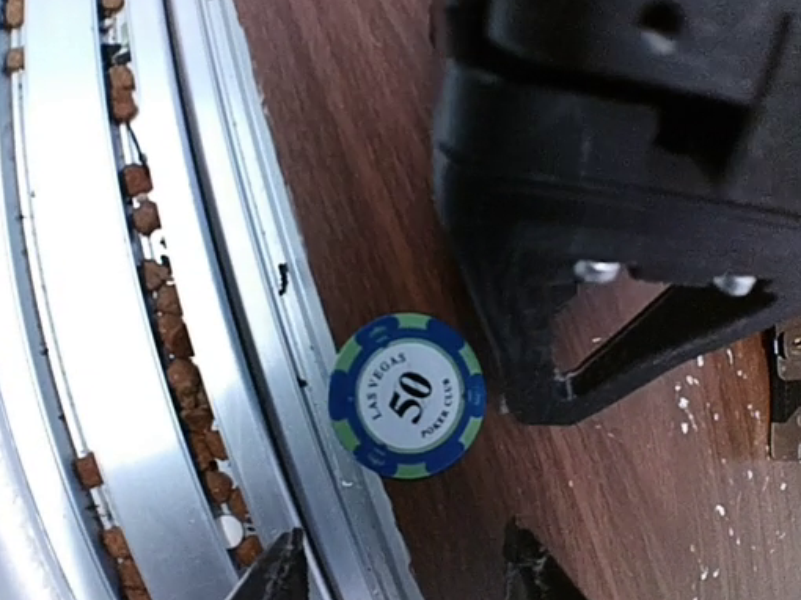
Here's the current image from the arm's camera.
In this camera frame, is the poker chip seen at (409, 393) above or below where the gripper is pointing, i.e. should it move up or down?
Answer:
up
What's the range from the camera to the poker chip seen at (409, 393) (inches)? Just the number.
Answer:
4.9
